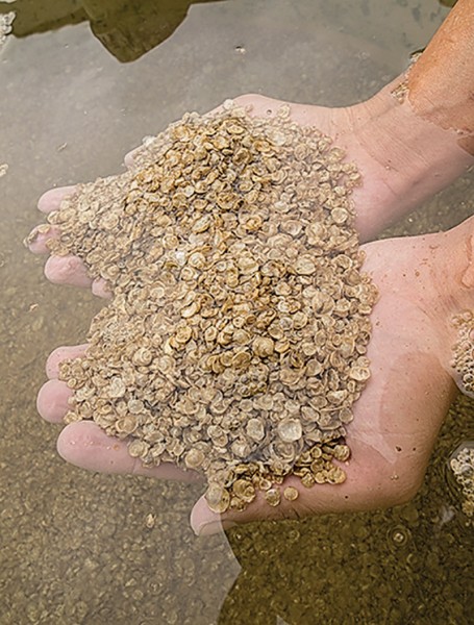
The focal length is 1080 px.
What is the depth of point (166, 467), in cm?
49.3
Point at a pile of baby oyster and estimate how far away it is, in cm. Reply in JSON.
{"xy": [224, 305], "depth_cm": 48.2}
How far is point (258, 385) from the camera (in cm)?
47.4
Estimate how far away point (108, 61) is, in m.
0.648
